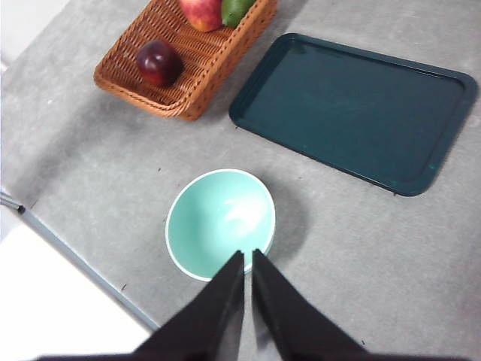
Taken left-right from the claw, the wicker basket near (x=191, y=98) is located 2.7 in to the left.
For the fingers to line up with the teal bowl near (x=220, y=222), the hand should shift 1.2 in to the left.
The gap between the jaw tips and the dark green tray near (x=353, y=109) is about 13.3 in.
To land the fingertips on the plum, translate the gripper 4.9 in to the left, 2.1 in up and 16.2 in forward.
The TCP, moving up or down in the tool frame to center on the wicker basket, needs to go 0.5 in up.
The camera depth at the teal bowl is 15.9 in.
